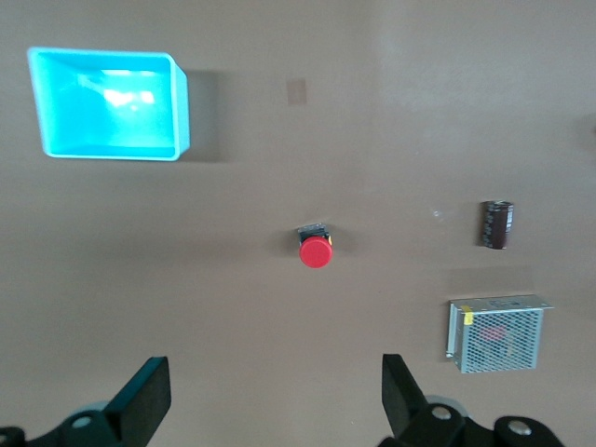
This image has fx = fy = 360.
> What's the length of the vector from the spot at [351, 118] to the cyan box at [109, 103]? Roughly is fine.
Around 0.30 m, point to point.
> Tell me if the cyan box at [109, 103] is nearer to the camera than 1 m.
yes
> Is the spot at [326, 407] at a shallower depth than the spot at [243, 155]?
no
